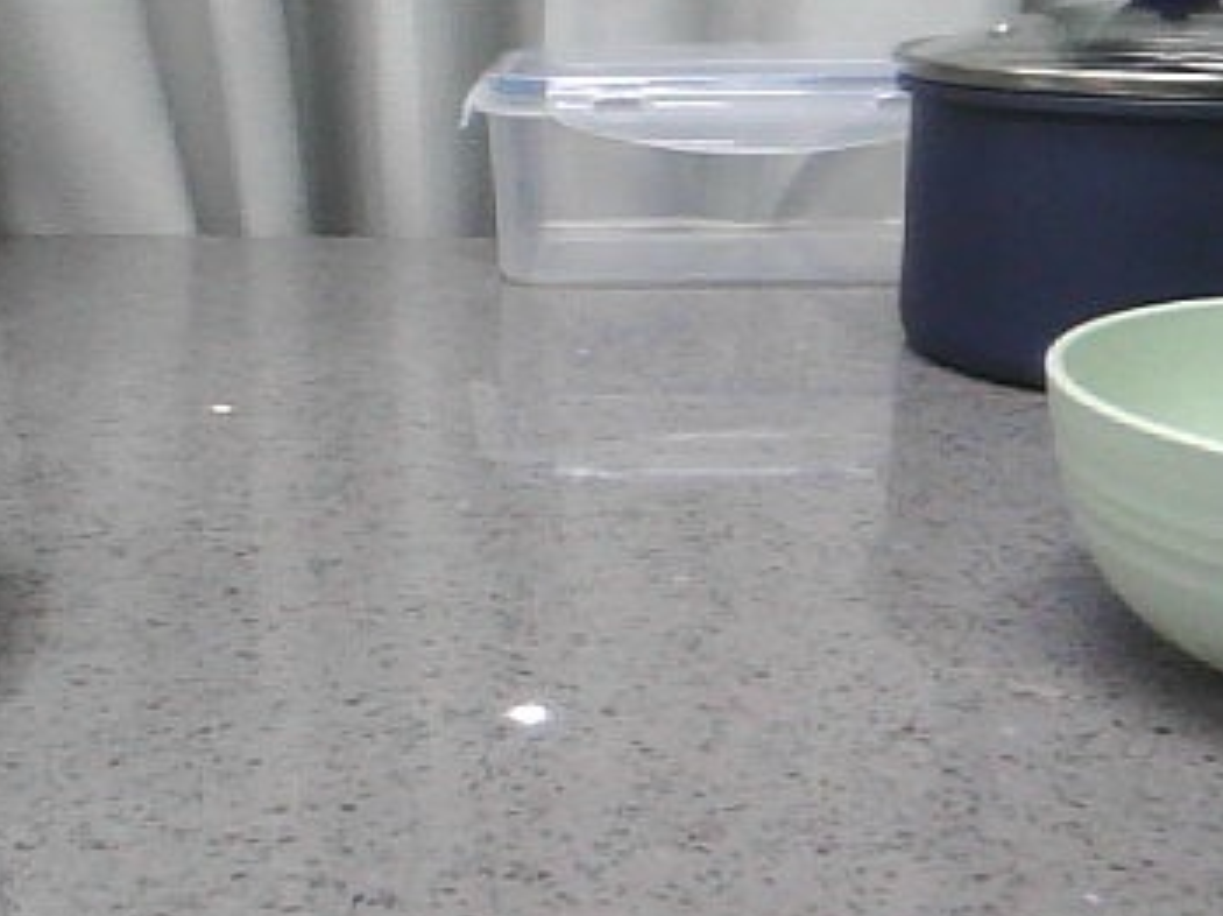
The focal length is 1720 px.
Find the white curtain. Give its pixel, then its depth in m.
(176, 40), 0.789 m
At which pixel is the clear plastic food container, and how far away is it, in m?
(725, 166), 0.815 m
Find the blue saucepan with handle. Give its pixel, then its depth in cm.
(1130, 148), 47.3 cm
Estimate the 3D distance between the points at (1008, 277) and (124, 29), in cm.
42.3
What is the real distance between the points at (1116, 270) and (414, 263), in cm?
38.2
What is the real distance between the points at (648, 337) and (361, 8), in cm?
24.1
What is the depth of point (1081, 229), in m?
0.485
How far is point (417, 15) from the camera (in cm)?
73.8
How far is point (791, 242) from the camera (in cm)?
78.6
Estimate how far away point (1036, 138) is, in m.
0.486
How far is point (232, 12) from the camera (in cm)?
72.5
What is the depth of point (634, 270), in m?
0.644
